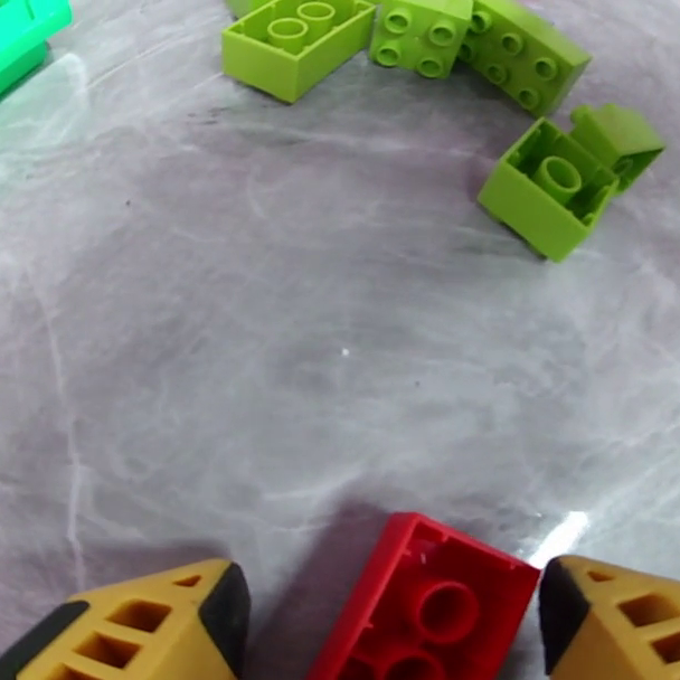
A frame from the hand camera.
### How far left or right of the fingertips is the red lego located at x=432, y=610?
Right by 0.005 m

### Where along the depth axis is the red lego located at x=432, y=610, counting from the camera?
Options: 0.172 m | 0.722 m | 0.084 m | 0.352 m
0.084 m

